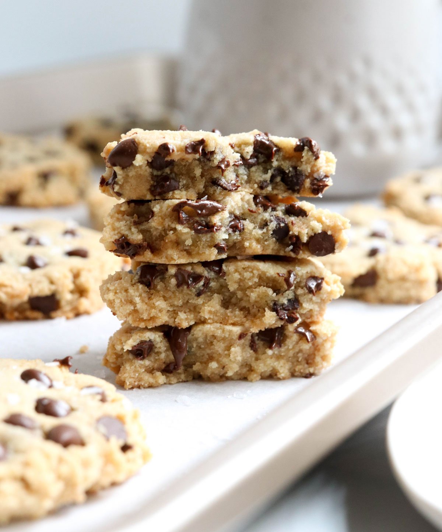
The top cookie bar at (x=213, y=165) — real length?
6.6 cm.
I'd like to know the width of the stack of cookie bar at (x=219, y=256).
7.3 cm.
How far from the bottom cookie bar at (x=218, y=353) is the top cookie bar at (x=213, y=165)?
5.9 cm.
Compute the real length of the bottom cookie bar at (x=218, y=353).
7.0 cm.
